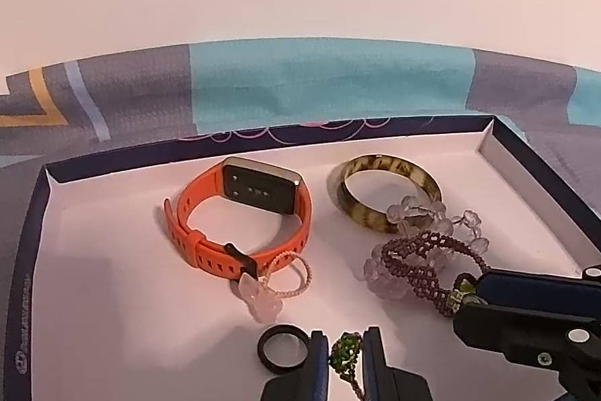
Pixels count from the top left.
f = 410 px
Q1. Determine the physical width of the orange watch. Reply in plain English.
A1. In reality, the orange watch is 6.8 centimeters wide.

Q2. Distance of the orange watch from the lens? Reply in plain English.
A2. Seen from the camera, the orange watch lies at a depth of 20.6 centimeters.

